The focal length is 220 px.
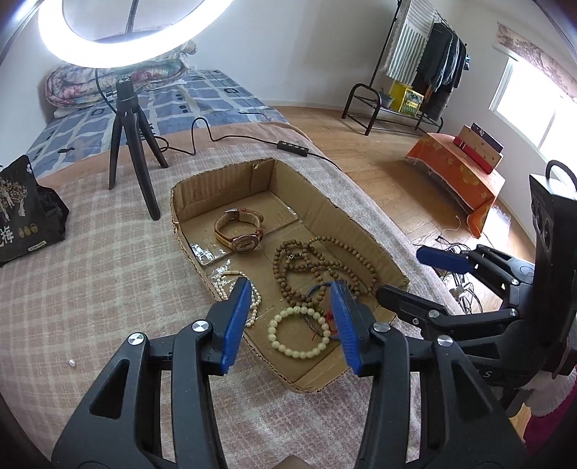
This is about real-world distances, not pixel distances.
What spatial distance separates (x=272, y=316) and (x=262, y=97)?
5.688 feet

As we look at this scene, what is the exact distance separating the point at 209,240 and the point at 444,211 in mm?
1392

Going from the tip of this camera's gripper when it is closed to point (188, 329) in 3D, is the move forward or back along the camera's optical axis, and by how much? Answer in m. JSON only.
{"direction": "back", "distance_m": 0.058}

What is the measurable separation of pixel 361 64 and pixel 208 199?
2.152 m

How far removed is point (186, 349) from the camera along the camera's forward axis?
6.2 cm

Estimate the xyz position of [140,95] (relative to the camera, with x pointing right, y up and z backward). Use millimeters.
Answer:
(-641, 569, -668)

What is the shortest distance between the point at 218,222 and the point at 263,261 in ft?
0.238

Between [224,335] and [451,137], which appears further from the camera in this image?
[451,137]

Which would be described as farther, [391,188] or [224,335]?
[391,188]

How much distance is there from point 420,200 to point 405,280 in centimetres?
114.8

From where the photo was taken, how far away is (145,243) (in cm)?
24.6

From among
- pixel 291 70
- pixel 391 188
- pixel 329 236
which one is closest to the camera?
pixel 329 236

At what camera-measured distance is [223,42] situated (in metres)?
1.046

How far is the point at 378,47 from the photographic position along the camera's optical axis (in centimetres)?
148.5

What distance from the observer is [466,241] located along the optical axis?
39.45 inches

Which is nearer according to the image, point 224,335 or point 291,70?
point 224,335

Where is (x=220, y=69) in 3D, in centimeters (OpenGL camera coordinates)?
(-47.3, 109.1, -119.9)

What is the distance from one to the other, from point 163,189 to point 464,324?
401 millimetres

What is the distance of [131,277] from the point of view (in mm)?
212

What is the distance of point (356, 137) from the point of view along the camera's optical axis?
152.6cm

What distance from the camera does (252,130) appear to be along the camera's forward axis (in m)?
0.510

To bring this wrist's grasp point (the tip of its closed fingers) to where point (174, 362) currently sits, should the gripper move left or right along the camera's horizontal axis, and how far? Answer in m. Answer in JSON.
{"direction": "left", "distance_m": 0.037}

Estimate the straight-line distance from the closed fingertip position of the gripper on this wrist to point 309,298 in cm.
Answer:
11.6

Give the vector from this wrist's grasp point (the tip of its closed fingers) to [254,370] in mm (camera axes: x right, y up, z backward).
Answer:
(-33, -105, -53)

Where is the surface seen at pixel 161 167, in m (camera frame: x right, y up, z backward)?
(-0.238, 0.111, -0.356)

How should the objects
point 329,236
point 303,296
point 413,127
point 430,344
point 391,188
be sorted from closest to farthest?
point 430,344
point 303,296
point 329,236
point 391,188
point 413,127

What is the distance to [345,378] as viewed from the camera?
7.45 inches
